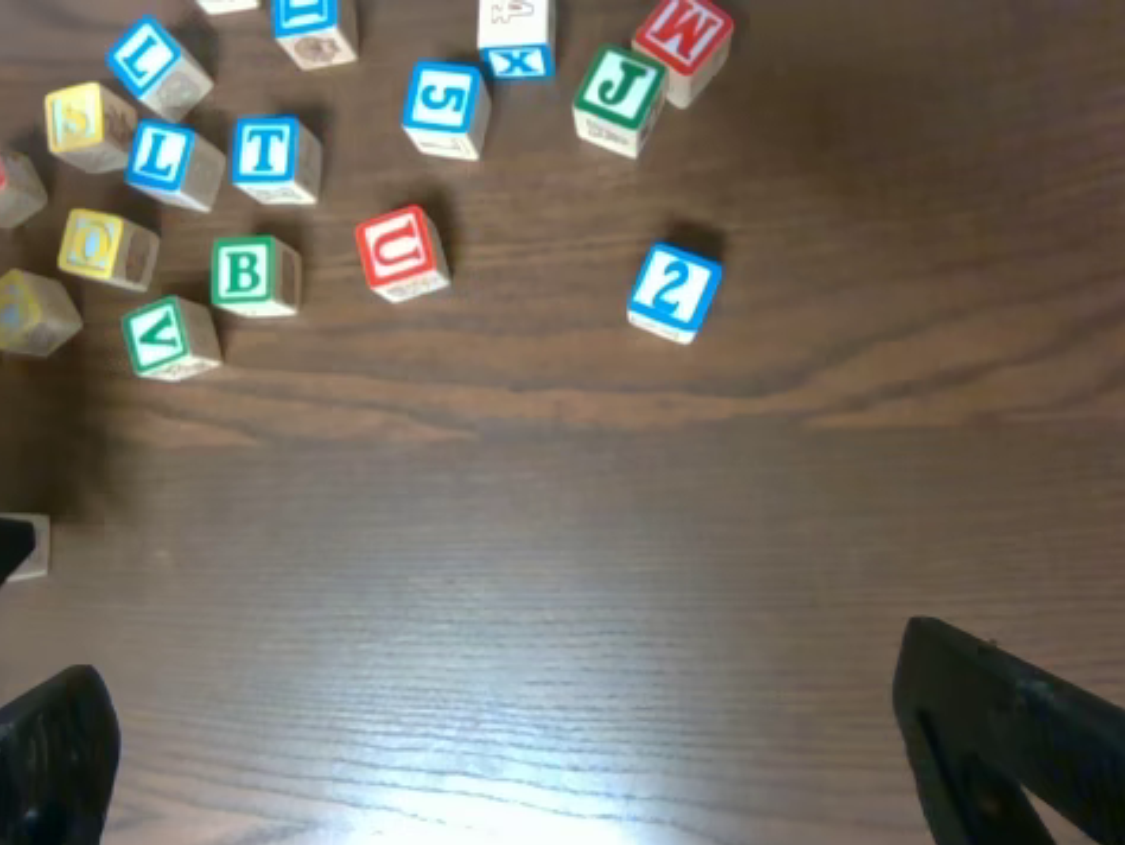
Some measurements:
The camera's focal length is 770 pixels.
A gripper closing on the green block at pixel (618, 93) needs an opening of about 3cm.
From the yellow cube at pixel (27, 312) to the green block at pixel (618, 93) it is 29cm.
